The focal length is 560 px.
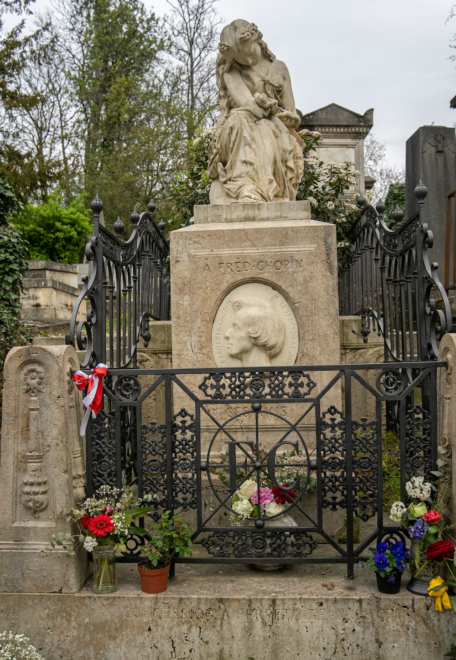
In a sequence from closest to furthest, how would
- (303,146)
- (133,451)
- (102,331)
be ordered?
(102,331) < (133,451) < (303,146)

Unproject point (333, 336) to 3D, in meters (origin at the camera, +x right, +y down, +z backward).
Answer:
(0.75, 0.04, -4.00)

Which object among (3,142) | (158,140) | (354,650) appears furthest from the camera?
(158,140)

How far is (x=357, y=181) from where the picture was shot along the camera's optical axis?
11203mm

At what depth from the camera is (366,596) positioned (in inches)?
111

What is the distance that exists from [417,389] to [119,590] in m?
3.86

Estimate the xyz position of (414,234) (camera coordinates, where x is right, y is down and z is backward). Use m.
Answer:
(1.23, -0.63, -3.69)

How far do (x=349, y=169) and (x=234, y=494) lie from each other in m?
6.00

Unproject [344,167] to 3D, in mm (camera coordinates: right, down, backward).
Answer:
(1594, -2215, -7641)

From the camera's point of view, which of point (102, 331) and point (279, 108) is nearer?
point (102, 331)

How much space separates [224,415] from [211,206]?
162 cm

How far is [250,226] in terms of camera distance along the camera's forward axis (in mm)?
4109

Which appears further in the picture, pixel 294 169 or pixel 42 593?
pixel 294 169

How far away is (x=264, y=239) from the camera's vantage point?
405 cm

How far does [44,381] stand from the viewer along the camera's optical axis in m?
2.94

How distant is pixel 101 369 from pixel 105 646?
4.62 feet

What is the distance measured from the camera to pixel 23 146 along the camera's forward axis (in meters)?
20.0

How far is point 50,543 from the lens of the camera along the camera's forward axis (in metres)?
2.88

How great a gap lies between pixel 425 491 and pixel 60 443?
1926 millimetres

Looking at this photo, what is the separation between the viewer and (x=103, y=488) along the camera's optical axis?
3.05 metres

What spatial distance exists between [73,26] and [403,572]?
25868mm

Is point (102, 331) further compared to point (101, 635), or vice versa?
point (102, 331)

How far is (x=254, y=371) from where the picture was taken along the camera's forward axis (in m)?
3.06
